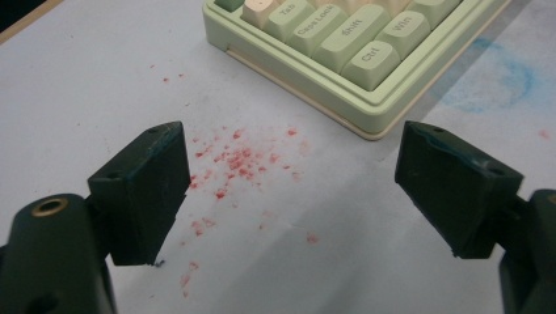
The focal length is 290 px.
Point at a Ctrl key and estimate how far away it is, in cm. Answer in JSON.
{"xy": [375, 62], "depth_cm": 12.6}
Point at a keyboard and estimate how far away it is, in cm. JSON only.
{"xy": [358, 54], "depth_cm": 13.2}
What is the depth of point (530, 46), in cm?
14.3
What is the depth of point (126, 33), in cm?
25.1
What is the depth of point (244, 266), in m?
0.127
